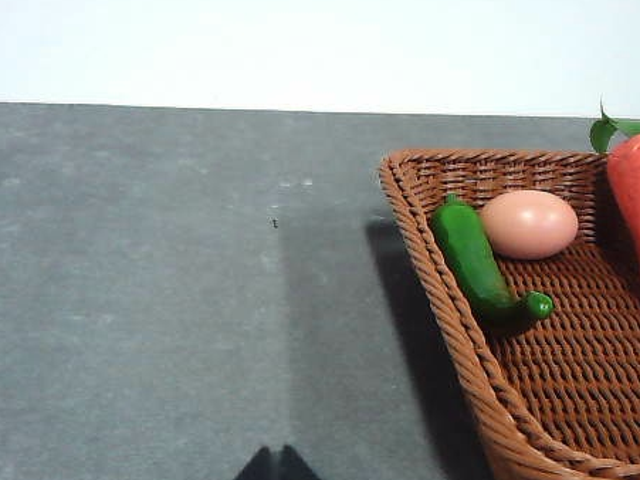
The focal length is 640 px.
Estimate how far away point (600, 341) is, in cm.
34.2
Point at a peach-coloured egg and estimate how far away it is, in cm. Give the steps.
Pixel: (530, 223)
Edges: (528, 191), (528, 259)
Size in the image = 259 - 191 = 68 px
Physical size ~ 4.3 cm
Depth = focal length * physical size / size in the image = 640 * 4.3 / 68 = 40.5 cm
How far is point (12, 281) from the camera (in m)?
0.396
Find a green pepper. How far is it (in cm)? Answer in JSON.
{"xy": [504, 314], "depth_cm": 31.5}
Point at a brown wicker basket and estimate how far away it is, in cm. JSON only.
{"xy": [596, 406], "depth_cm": 30.0}
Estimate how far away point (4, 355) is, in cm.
33.5
